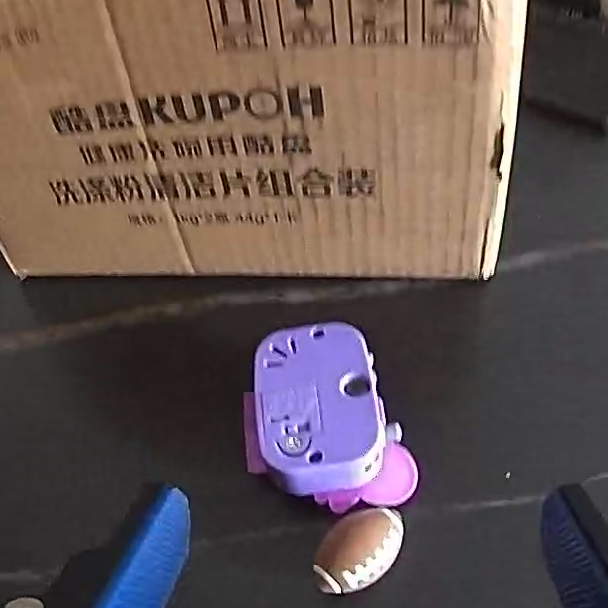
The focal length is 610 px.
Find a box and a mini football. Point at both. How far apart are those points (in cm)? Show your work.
Box: pixel (267, 70), depth ≈ 18.4 cm
Mini football: pixel (360, 548), depth ≈ 16.8 cm
Offset across the image ≈ 15.0 cm
Depth offset = 18.4 - 16.8 = 1.6 cm
Total distance = sqrt(offset across the image^2 + depth offset^2) = sqrt(15.0^2 + 1.6^2) = 15.1 cm
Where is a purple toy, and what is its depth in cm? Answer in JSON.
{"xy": [316, 432], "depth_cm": 18.4}
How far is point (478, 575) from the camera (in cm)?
17.7
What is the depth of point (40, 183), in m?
0.227
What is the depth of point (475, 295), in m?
0.254
